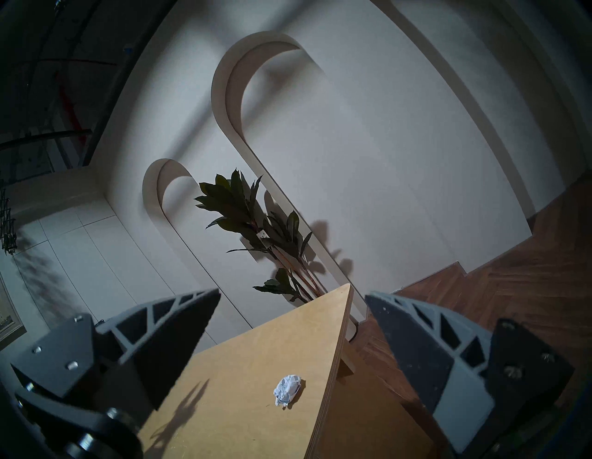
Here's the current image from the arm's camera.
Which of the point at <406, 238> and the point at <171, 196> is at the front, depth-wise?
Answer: The point at <406, 238>
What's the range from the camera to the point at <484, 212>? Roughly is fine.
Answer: 1.2 m
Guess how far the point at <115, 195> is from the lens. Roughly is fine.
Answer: 2.3 m
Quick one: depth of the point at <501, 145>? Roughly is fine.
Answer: 1.2 m
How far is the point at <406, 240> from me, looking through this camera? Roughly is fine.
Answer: 1.6 m
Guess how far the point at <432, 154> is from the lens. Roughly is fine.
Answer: 1.2 m
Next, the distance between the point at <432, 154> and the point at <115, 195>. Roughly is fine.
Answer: 3.0 m
